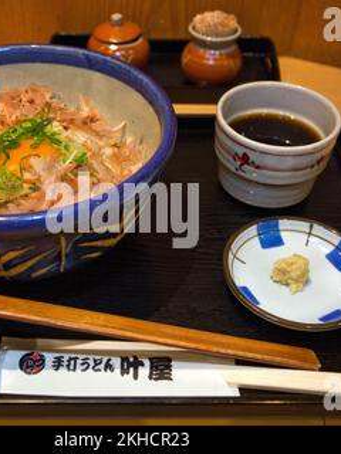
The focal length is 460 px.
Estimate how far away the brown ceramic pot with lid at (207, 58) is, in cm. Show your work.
Edges: (180, 57), (242, 57)
Physical size: about 5.5 cm
Size in pixels = 242 - 180 = 62 px
Depth = focal length * physical size / size in pixels = 460 * 5.5 / 62 = 40.8 cm
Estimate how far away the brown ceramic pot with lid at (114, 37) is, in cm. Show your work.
Edges: (90, 33), (149, 55)
Physical size: about 5.6 cm
Size in pixels = sqrt((149 - 90)^2 + (55 - 33)^2) = 63 px
Depth = focal length * physical size / size in pixels = 460 * 5.6 / 63 = 40.9 cm
